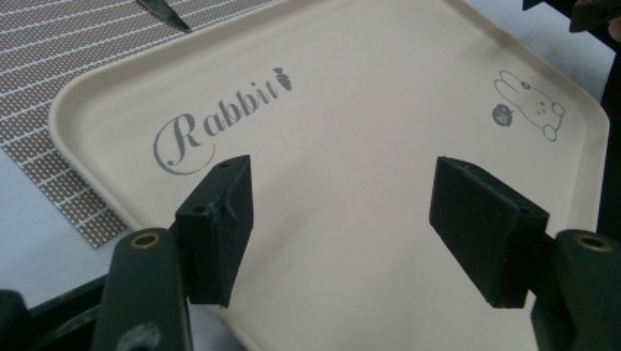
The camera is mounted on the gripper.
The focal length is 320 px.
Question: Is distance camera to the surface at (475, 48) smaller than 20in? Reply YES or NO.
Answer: YES

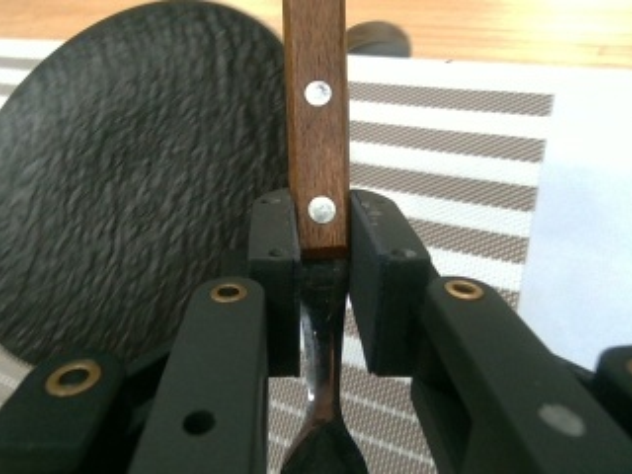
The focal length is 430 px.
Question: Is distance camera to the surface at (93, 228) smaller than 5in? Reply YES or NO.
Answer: NO

